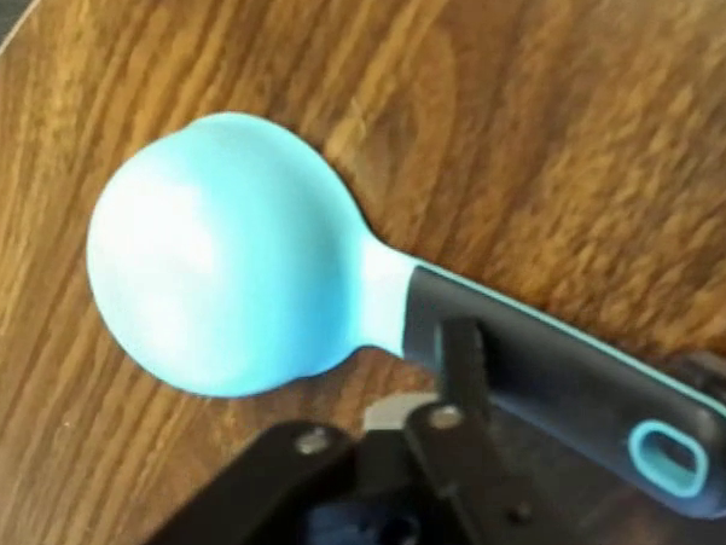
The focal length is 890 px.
Is it more than 38 centimeters from the camera to the blue ladle seen at <230, 253>?
Answer: No.
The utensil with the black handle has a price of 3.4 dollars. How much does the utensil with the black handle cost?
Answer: The utensil with the black handle costs 3.4 dollars.
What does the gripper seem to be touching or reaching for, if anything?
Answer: The gripper is at the dark handle of the light blue utensil.
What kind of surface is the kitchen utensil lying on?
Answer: On a brown wooden surface
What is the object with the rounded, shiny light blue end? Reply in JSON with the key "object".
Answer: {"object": "ladle"}
Distance from the point at <596, 412> to the blue ladle seen at <230, 253>? A rough figure will do.
Answer: 8 centimeters.
